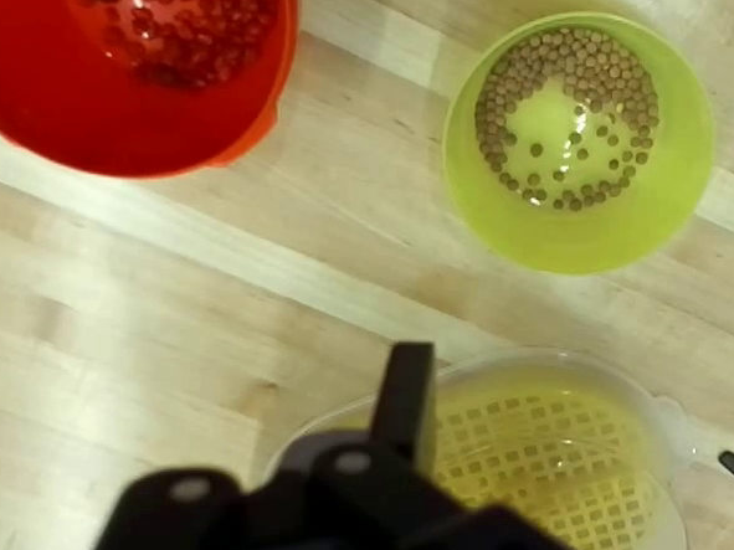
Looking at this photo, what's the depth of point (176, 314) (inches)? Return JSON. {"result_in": 19.7}
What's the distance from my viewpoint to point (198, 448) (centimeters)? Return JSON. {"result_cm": 53.6}
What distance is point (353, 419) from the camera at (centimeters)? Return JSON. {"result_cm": 51.2}
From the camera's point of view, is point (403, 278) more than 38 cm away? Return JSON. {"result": true}
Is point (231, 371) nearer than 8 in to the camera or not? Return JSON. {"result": false}
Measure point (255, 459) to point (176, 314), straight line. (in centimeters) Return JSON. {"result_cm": 9.8}
